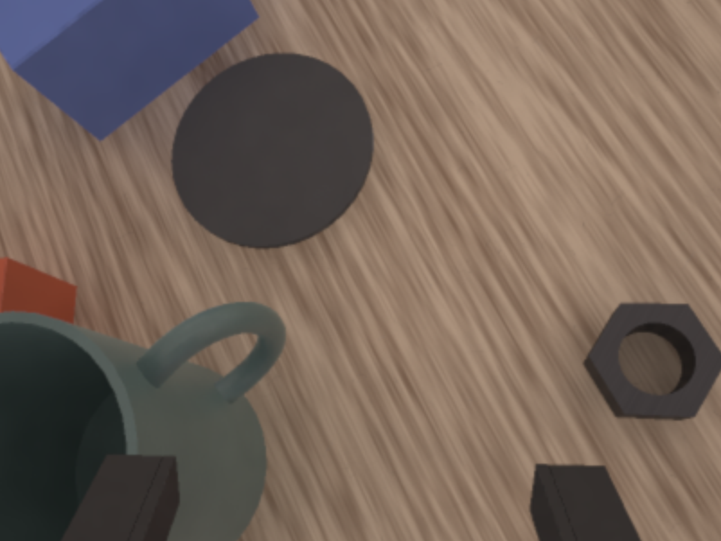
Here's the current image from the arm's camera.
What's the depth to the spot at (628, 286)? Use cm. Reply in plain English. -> The spot at (628, 286) sits about 27.7 cm away.
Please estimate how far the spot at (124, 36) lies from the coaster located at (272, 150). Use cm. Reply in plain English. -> 7.5 cm or so.
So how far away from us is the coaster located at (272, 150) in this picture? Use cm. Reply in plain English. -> Approximately 31.4 cm.
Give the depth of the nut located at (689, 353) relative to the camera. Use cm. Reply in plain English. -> Maybe 25.4 cm.
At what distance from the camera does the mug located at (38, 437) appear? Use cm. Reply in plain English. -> I'd say 26.9 cm.
